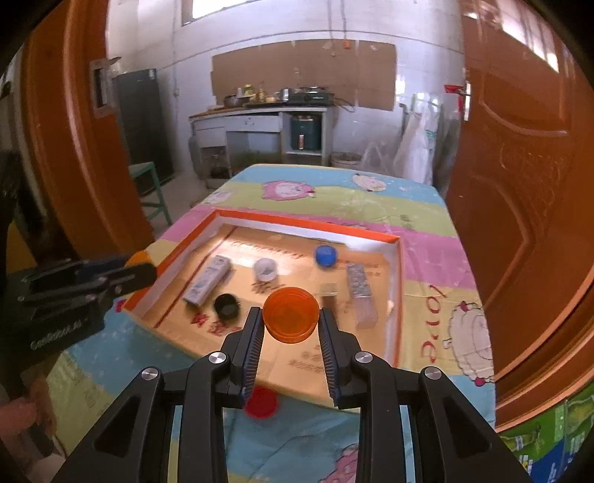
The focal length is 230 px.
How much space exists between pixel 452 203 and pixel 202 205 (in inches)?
38.67

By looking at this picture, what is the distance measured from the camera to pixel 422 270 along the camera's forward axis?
0.287 metres

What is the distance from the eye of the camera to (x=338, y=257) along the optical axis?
30.8 centimetres

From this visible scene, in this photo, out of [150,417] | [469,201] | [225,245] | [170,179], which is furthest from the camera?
[170,179]

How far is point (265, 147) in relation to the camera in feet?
6.221

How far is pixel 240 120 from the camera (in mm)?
1536

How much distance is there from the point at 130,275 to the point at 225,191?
1.374 ft

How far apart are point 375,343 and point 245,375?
0.576 feet

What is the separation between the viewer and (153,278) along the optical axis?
0.459 feet

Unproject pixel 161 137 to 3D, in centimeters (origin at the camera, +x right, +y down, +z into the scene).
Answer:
(-157.9, -140.1, 216.2)

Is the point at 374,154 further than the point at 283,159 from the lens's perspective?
No

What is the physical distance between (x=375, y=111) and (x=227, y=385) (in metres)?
2.118

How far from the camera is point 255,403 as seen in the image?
0.535 ft

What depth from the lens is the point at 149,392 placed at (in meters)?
0.053

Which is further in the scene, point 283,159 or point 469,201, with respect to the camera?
point 283,159

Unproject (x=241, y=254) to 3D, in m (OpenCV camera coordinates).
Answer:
(-0.074, 0.001, 0.320)

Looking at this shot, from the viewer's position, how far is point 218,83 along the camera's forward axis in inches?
70.65

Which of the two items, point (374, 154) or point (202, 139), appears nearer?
point (374, 154)

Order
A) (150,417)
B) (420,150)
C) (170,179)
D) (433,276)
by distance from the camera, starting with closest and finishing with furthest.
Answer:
(150,417) → (433,276) → (420,150) → (170,179)

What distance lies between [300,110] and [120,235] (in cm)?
148.1

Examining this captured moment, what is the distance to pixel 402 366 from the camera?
188 mm

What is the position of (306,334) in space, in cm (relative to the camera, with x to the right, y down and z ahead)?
(0.7, 4.2, 11.4)

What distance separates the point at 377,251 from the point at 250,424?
0.265m
